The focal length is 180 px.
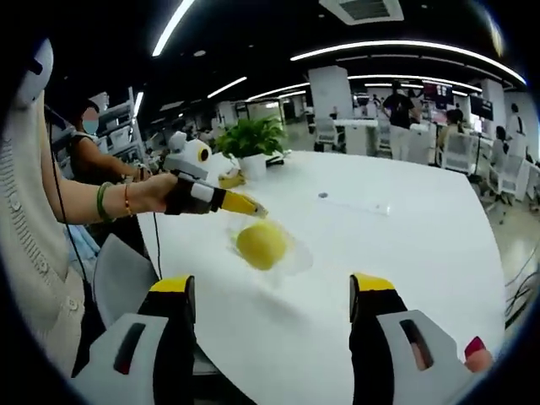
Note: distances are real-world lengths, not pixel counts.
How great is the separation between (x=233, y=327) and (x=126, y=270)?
1.040ft

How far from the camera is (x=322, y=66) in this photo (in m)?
4.12

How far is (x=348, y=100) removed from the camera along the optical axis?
4.44 meters

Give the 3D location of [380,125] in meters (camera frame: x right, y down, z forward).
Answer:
(1.855, -1.255, 2.415)

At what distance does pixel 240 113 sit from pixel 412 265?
5589 mm

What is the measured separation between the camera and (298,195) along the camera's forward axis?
2.257 ft

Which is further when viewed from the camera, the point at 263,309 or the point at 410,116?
the point at 410,116

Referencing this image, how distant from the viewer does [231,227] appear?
572mm

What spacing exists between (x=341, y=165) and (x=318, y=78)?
16.343 feet

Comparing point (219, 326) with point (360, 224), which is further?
point (360, 224)

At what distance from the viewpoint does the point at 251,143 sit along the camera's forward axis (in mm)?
845

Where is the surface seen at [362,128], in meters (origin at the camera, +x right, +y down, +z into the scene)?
(1.590, -1.236, 2.650)

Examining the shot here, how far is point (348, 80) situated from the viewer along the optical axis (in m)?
4.25

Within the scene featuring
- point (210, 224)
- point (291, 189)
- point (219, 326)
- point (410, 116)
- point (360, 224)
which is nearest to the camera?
point (219, 326)

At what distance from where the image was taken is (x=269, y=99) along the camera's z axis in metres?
4.78

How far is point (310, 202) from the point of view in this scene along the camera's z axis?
61.8cm

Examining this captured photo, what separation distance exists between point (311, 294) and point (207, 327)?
0.703 ft
